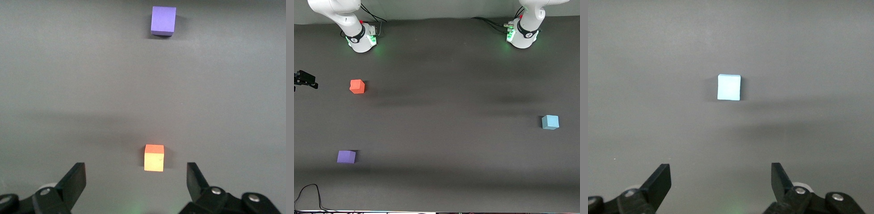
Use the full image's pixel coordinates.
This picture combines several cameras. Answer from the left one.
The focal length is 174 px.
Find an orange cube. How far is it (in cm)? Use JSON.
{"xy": [154, 158], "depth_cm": 54.2}
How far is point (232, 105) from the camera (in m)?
0.54
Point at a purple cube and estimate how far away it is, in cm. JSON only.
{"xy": [163, 20], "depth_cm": 45.4}
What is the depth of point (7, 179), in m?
0.67
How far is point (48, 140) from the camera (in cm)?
62.2
